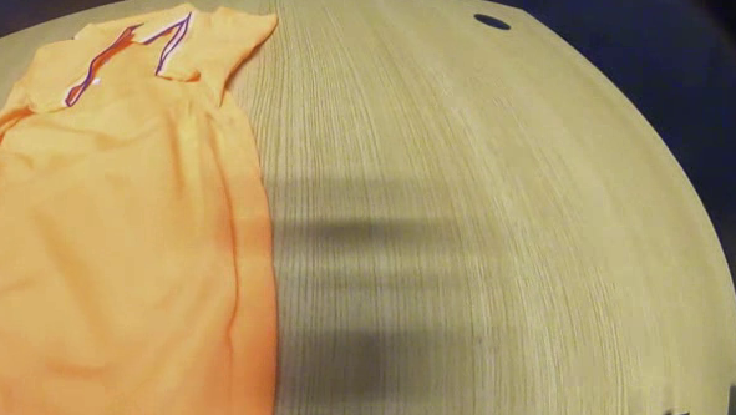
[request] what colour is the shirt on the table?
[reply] Light orange
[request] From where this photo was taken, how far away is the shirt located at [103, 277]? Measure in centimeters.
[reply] roughly 17.1cm
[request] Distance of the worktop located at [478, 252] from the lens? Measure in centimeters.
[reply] roughly 22.4cm
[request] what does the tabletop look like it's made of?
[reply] It looks like wood or a wood-grain laminate.
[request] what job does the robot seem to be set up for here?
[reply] Probably folding or handling a garment
